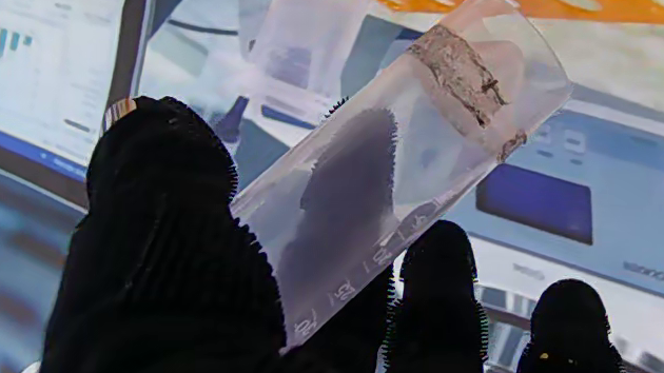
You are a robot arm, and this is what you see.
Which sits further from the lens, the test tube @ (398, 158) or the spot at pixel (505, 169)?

The spot at pixel (505, 169), it's more distant.

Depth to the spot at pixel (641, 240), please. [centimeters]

The depth is 57.9 cm.

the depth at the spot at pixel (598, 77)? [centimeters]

I'd say 43.0 cm.

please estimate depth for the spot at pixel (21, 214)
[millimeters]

Depth: 860 mm.

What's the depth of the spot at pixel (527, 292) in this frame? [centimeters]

Somewhere near 59.7 cm.

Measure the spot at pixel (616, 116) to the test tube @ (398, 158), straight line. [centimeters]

Approximately 60.5 cm.

